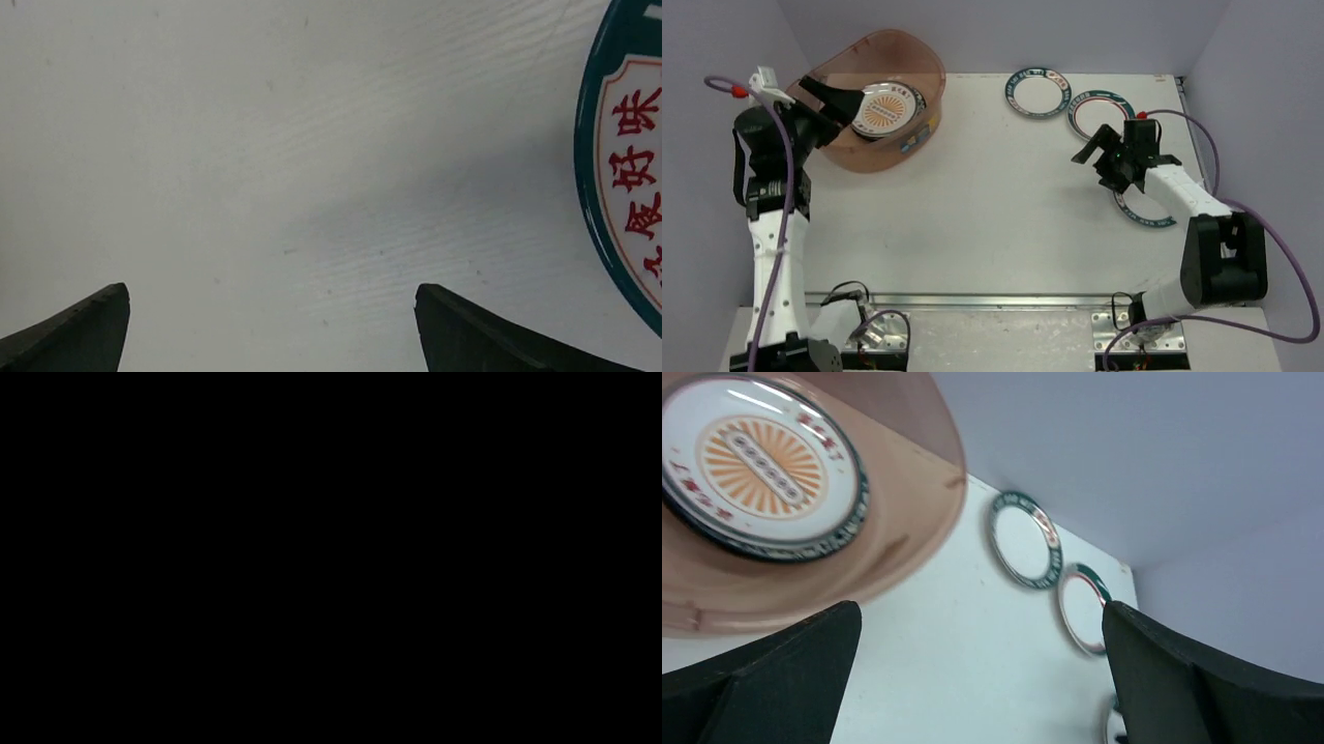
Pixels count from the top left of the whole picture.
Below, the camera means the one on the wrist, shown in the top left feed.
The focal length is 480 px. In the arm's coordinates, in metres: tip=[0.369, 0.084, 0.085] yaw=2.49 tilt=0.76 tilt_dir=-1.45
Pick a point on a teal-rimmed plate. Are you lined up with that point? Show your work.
Teal-rimmed plate: at (625, 185)
Going straight down, the gripper lands at: (384, 219)
Gap right in the image ≈ 0.088 m
Gap up in the image ≈ 0.030 m
Image right, in the arm's axes = (cos(yaw), sin(yaw)) = (cos(2.49), sin(2.49)) = (-0.795, 0.606)
Image up, in the arm's axes = (-sin(yaw), cos(yaw)) = (-0.606, -0.795)
Move = gap right · image right + gap up · image up = 0.088 · (-0.795, 0.606) + 0.030 · (-0.606, -0.795) = (-0.088, 0.029) m
Goal = tip + move = (0.369, 0.084) + (-0.088, 0.029) = (0.281, 0.113) m
Distance to move = √((-0.088)² + 0.029²) = 0.093 m
Lined up (within 0.02 m)? 0.093 ≥ 0.02, so no
